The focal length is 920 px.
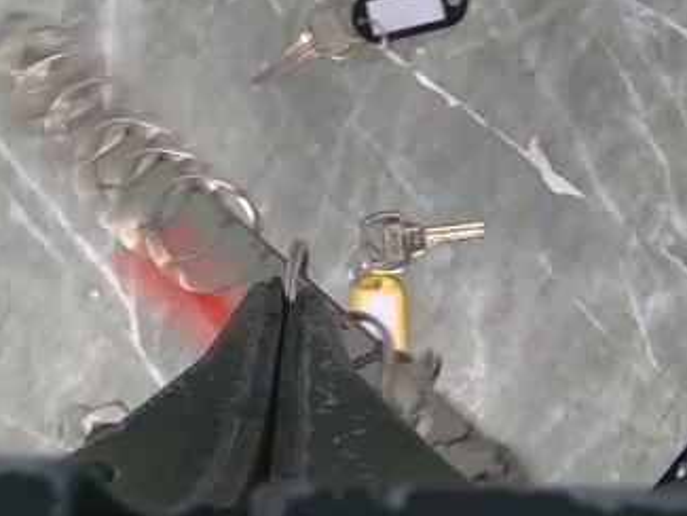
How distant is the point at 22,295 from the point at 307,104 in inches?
5.77

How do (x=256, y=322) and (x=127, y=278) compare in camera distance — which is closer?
(x=256, y=322)

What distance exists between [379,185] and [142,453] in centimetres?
30.7

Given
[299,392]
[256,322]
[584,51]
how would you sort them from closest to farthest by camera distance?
[299,392]
[256,322]
[584,51]

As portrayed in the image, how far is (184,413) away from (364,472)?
0.023m

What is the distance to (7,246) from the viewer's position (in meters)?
0.387

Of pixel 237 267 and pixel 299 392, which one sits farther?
pixel 237 267

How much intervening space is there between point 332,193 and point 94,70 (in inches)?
4.43

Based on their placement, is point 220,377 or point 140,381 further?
point 140,381

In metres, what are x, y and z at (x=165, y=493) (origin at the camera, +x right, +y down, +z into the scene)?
(-0.014, 0.019, 0.073)

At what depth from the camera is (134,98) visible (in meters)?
0.378

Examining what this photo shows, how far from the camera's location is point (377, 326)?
38.6 cm

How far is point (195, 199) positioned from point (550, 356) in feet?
0.542

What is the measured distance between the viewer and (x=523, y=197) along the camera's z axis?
385 millimetres

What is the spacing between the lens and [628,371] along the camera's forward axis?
39.6 centimetres

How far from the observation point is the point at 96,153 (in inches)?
15.02

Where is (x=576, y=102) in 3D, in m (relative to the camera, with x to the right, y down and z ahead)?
(0.097, -0.065, 0.380)

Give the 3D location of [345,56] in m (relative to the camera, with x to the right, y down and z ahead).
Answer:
(0.001, -0.084, 0.376)

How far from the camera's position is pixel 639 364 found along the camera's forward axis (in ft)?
1.299

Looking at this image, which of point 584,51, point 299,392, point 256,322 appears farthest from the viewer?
point 584,51

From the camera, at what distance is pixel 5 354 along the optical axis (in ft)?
1.291

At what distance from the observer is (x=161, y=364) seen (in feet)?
1.295

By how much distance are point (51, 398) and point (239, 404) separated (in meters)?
0.324
